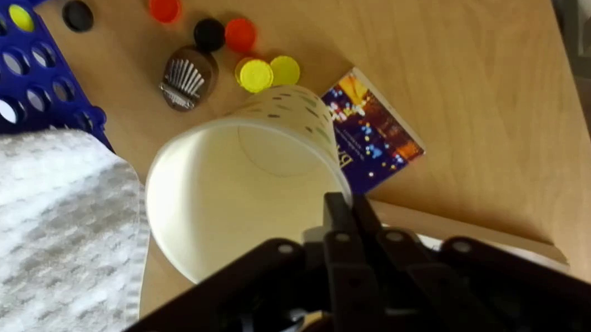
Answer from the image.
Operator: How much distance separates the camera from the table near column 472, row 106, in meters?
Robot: 0.386 meters or so.
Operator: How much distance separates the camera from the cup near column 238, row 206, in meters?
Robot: 0.220 meters or so.
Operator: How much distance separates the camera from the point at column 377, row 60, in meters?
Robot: 0.385 meters or so.
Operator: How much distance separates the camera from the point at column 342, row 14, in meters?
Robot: 0.374 meters or so.
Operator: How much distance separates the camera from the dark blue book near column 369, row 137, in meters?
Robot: 0.394 meters or so.
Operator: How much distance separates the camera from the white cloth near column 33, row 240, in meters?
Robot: 0.297 meters or so.
